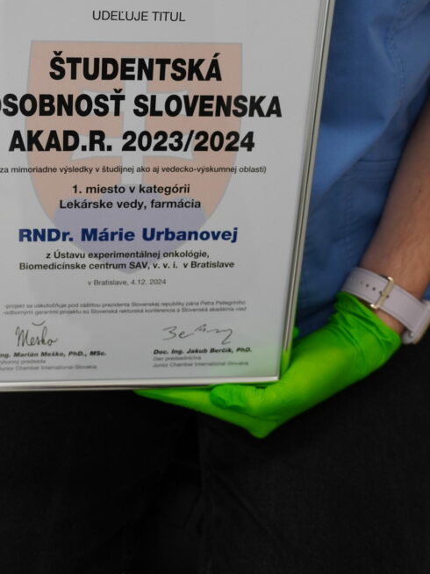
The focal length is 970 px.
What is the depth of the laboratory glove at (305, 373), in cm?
66.6
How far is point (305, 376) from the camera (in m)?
0.62
